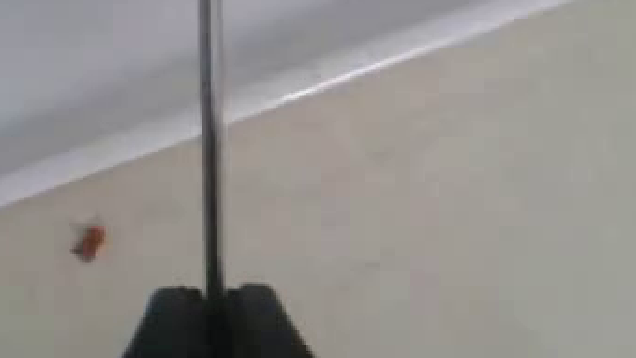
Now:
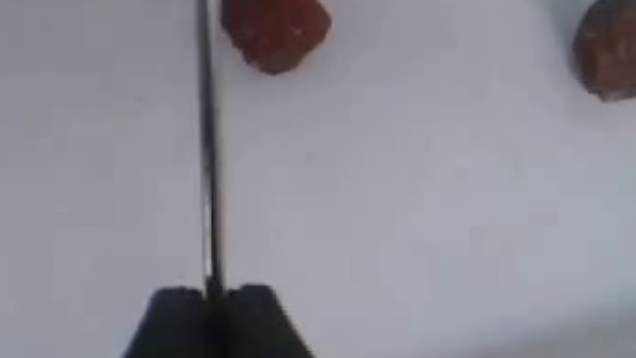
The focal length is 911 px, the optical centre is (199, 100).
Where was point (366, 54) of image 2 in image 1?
out of view
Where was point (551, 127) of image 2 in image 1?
out of view
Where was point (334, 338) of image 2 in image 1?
[203, 0]
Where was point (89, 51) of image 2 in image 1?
out of view
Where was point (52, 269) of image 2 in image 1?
out of view
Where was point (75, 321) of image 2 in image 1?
out of view
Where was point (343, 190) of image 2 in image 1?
out of view
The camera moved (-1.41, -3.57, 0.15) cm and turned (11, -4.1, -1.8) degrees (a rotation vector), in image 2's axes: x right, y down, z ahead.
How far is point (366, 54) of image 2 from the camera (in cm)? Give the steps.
Match in image 1: out of view, so can't triangulate
Estimated depth ≈ 22.5 cm
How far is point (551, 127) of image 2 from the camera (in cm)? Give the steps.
Match in image 1: out of view, so can't triangulate
Estimated depth ≈ 20.8 cm
